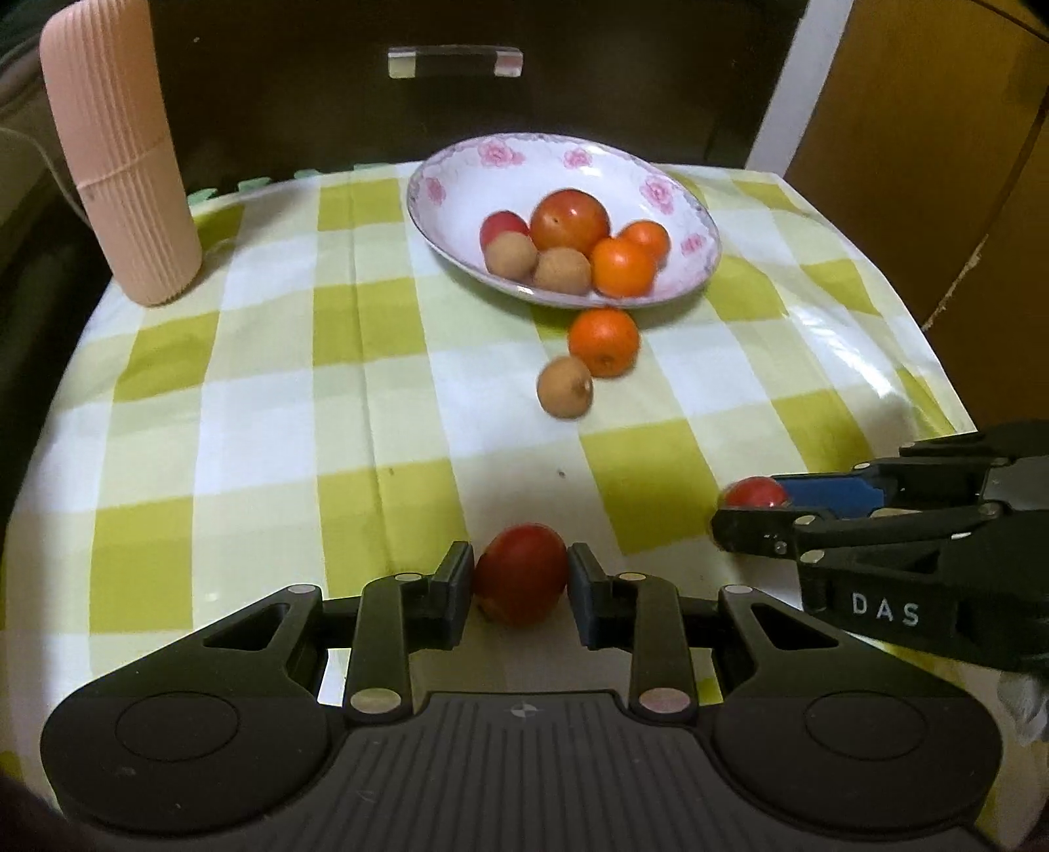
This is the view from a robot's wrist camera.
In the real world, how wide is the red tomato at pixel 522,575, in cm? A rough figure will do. About 3 centimeters across.
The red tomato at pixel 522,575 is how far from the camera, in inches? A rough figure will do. Roughly 5 inches from the viewpoint.
